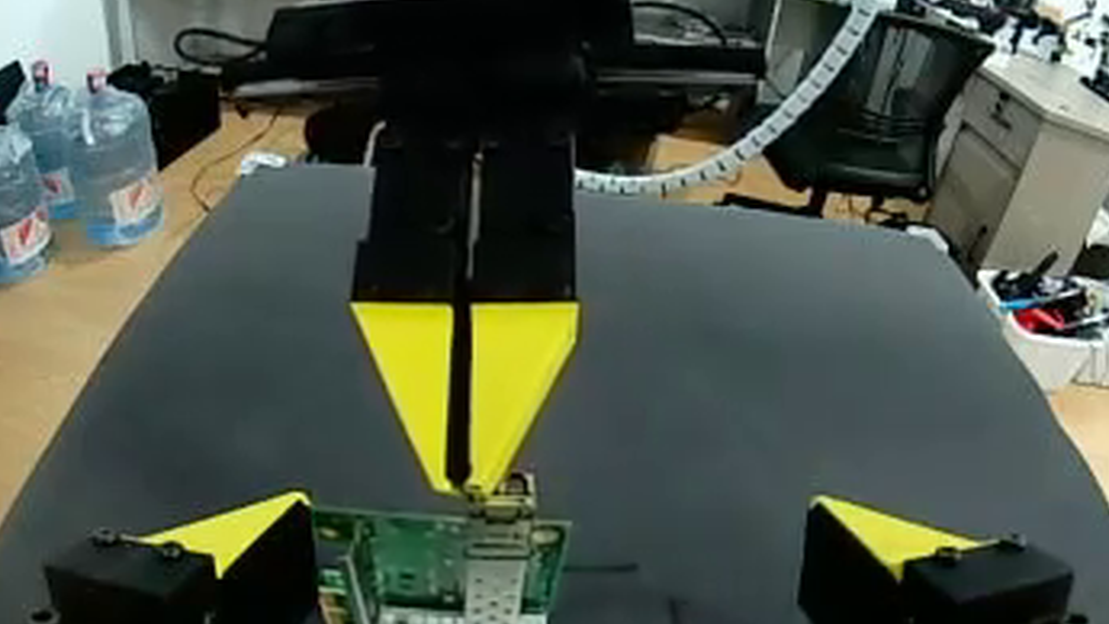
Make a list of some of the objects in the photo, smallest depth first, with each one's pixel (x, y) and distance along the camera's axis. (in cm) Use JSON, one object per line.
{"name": "white storage bin", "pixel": [1052, 361], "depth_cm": 151.0}
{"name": "plastic water bottle", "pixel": [46, 110], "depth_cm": 151.8}
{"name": "plastic water bottle", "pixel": [114, 178], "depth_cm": 156.6}
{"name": "black office chair", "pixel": [875, 130], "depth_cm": 168.2}

